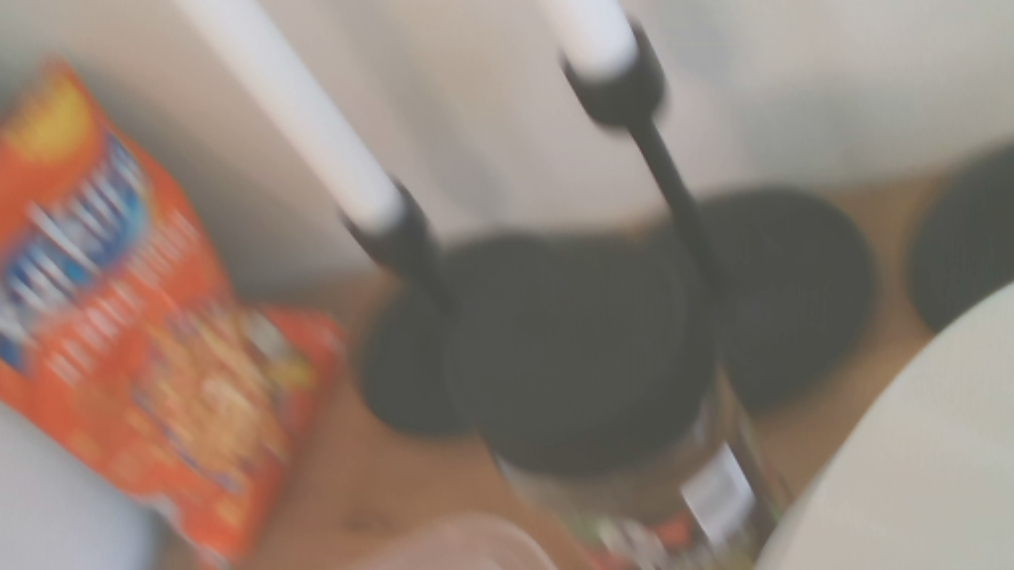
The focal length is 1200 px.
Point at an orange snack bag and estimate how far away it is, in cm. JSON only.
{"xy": [60, 272], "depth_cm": 51.0}
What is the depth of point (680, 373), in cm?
27.6
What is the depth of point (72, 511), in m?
0.552
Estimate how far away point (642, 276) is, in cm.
29.7
